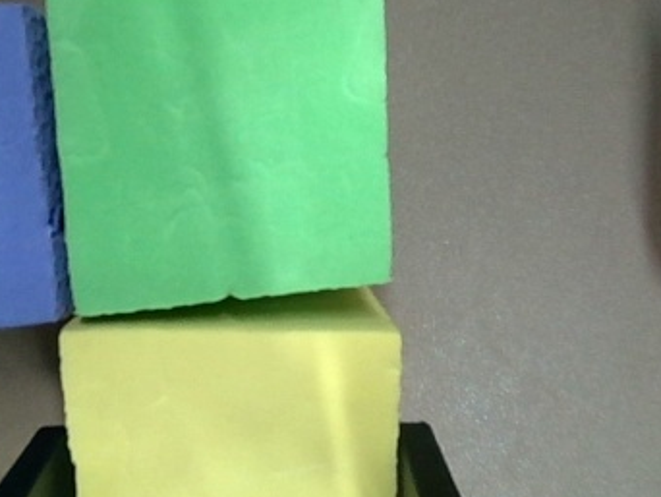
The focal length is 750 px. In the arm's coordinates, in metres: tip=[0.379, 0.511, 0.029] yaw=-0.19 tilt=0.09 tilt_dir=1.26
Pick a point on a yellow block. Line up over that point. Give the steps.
Yellow block: pixel (230, 424)
Where the gripper would land: (235, 449)
Error right in the image ≈ 0.001 m
Error up in the image ≈ 0.015 m
Image right, in the arm's axes = (cos(yaw), sin(yaw)) = (cos(-0.19), sin(-0.19)) = (0.982, -0.189)
Image up, in the arm's axes = (-sin(yaw), cos(yaw)) = (0.189, 0.982)
Move = error right × image right + error up × image up = 0.001 × (0.982, -0.189) + 0.015 × (0.189, 0.982) = (0.004, 0.015) m
Goal = tip + move = (0.379, 0.511) + (0.004, 0.015) = (0.383, 0.526) m
Distance to move = √(0.004² + 0.015²) = 0.016 m
Lined up already (within 0.02 m)? 0.016 < 0.02, so yes
